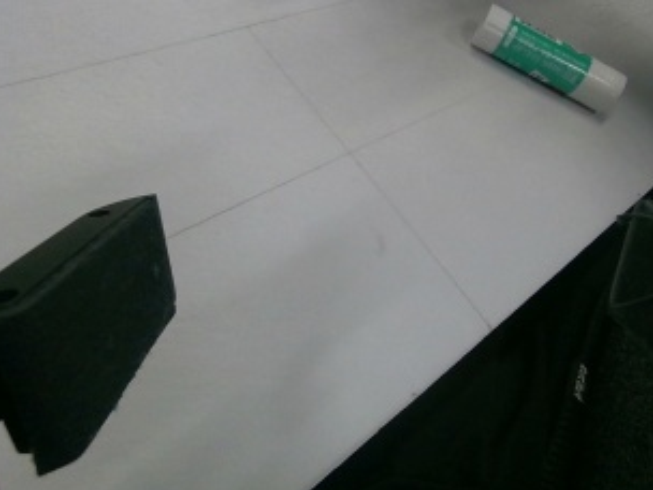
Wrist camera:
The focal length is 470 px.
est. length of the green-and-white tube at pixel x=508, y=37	95 mm.
